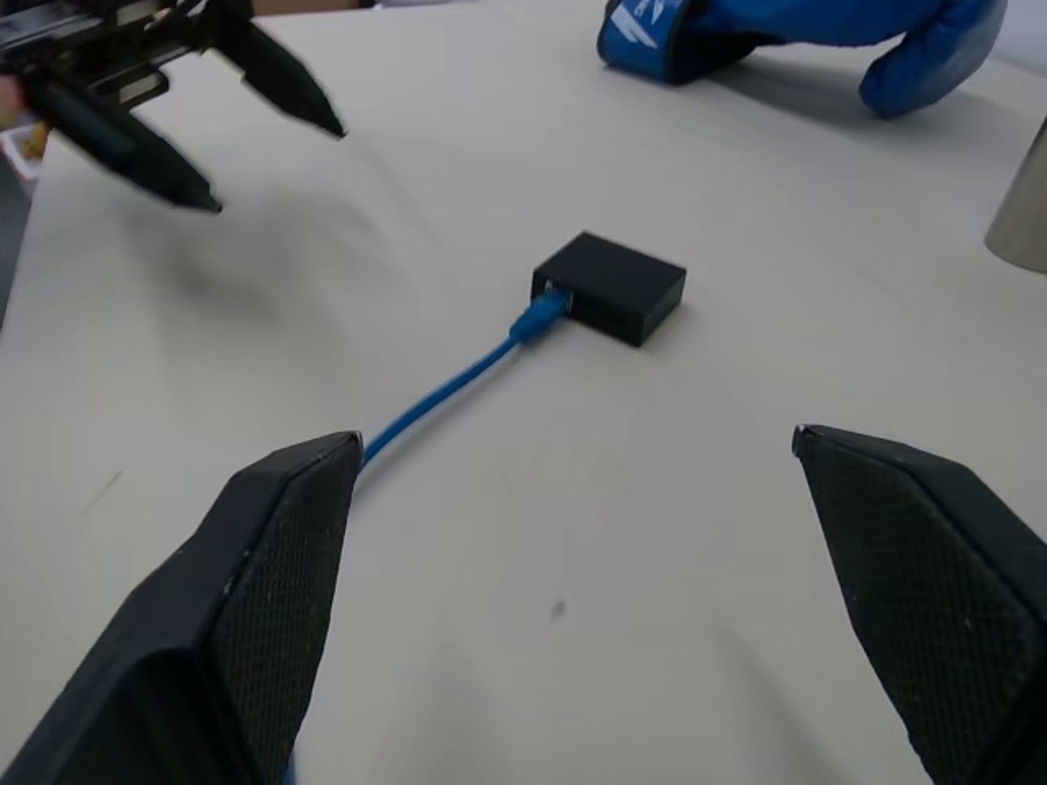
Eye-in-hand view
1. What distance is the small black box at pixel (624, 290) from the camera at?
27.1 centimetres
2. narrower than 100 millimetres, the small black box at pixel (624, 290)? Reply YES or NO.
YES
